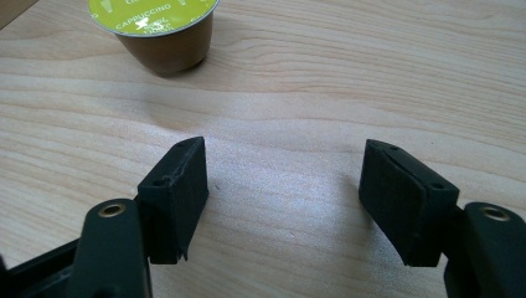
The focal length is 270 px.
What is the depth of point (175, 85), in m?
0.133
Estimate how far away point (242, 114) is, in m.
0.125
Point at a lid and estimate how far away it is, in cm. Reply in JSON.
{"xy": [132, 18], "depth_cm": 10.2}
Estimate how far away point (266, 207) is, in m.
0.104
